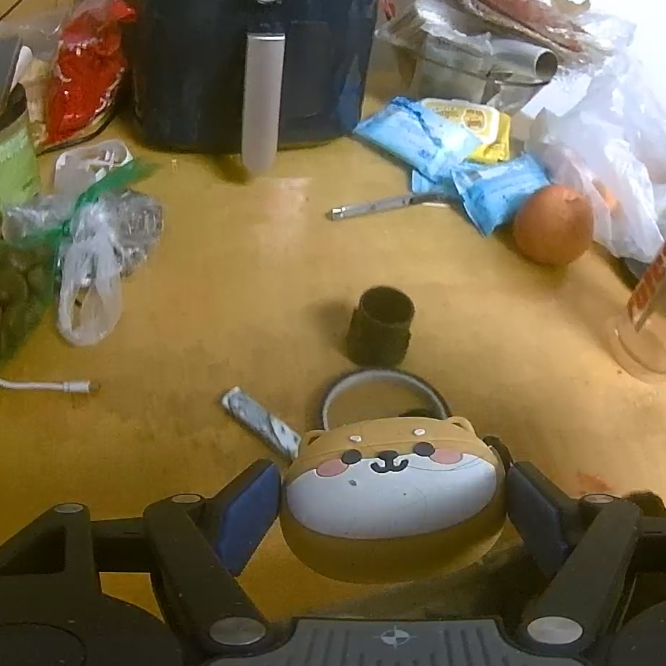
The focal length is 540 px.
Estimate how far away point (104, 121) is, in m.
0.522
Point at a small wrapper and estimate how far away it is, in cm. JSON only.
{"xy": [258, 420], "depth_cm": 32.9}
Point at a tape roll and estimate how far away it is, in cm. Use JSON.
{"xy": [378, 391], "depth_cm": 37.3}
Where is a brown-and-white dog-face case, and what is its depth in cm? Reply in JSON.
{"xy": [392, 482], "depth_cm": 13.5}
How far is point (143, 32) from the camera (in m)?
0.410
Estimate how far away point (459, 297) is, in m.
0.454
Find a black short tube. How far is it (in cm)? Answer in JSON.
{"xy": [381, 330], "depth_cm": 35.4}
